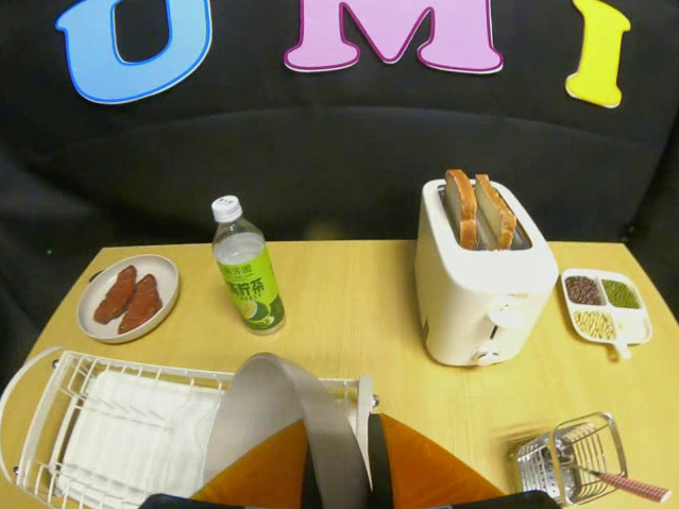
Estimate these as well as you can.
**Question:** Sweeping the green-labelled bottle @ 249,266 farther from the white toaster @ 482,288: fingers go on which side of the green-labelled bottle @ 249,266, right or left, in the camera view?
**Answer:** right

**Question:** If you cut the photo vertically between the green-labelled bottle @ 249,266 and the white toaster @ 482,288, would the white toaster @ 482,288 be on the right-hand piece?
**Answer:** yes

